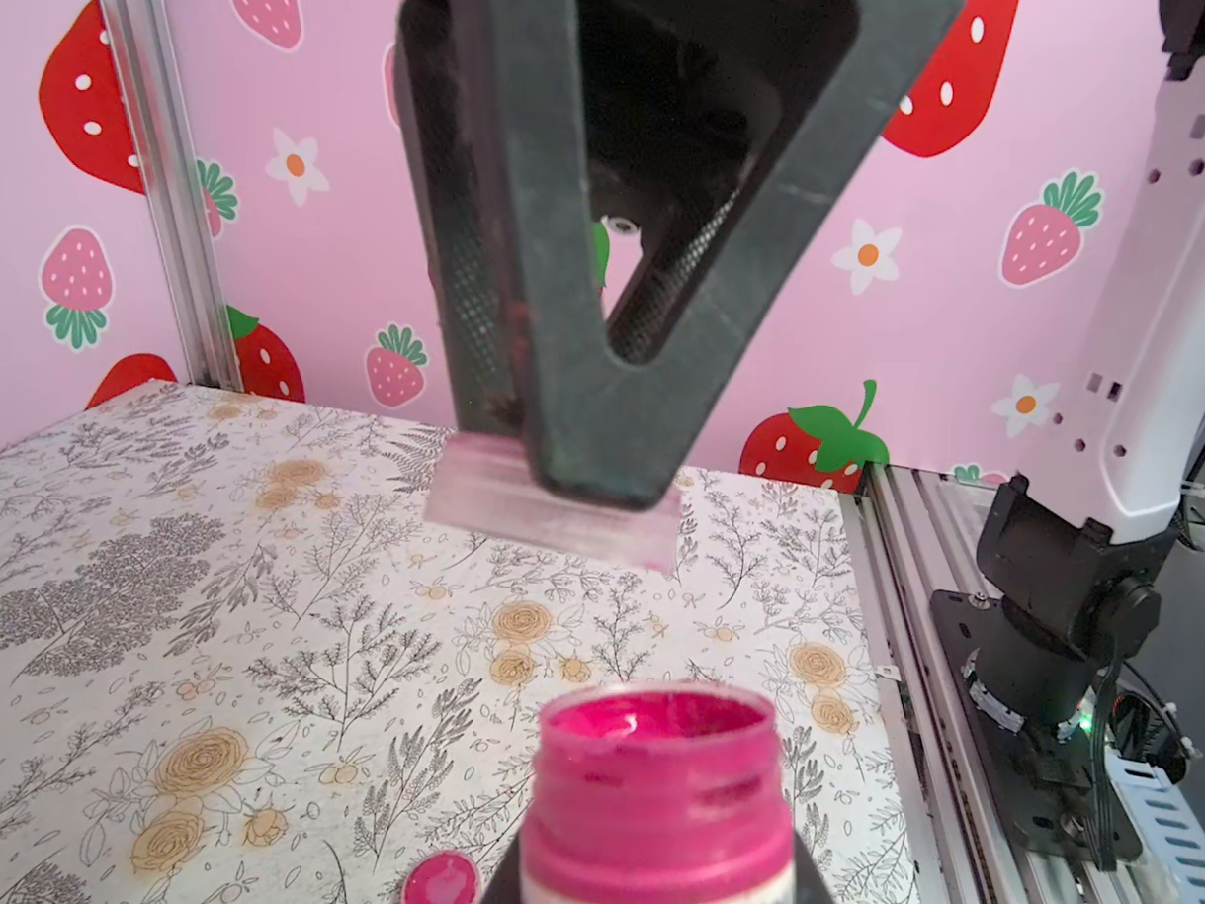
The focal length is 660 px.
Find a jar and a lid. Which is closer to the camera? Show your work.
Jar: pixel (662, 812), depth ≈ 6.2 cm
Lid: pixel (551, 512), depth ≈ 8.7 cm
Comparison: 6.2 < 8.7
Closer: jar
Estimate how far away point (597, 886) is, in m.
0.062
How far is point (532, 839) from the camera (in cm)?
6.8
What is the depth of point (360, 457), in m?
0.579
